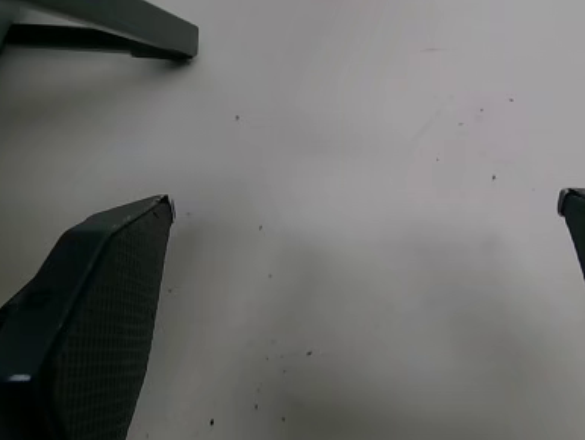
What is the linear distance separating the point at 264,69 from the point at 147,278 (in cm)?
8.5

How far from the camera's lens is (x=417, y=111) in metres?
0.151

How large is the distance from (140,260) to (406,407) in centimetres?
5.8

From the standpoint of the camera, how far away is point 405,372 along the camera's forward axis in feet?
0.381

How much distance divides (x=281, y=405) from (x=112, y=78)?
0.096 meters

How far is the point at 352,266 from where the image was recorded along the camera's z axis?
0.420ft

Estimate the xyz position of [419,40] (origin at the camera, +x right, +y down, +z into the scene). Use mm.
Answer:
(36, -50, 164)

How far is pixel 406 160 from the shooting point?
0.143 meters

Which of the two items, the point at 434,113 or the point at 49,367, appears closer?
the point at 49,367

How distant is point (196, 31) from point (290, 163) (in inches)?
1.81

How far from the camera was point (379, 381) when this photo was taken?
0.116 metres

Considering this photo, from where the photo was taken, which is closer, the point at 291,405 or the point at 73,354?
the point at 73,354

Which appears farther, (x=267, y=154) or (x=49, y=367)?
(x=267, y=154)

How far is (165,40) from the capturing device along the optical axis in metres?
0.140

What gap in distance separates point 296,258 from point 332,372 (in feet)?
0.082

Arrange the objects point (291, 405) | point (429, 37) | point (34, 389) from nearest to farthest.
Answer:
point (34, 389) → point (291, 405) → point (429, 37)

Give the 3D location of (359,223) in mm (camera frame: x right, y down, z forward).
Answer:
(15, 1, 134)

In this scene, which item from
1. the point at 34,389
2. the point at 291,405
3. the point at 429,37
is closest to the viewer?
the point at 34,389

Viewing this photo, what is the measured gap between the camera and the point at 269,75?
0.158 metres

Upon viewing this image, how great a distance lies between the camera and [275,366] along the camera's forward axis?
118 mm

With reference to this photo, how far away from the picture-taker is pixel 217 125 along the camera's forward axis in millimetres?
149

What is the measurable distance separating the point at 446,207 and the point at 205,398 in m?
0.066

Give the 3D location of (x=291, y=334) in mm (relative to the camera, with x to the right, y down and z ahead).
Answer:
(0, 22, 121)
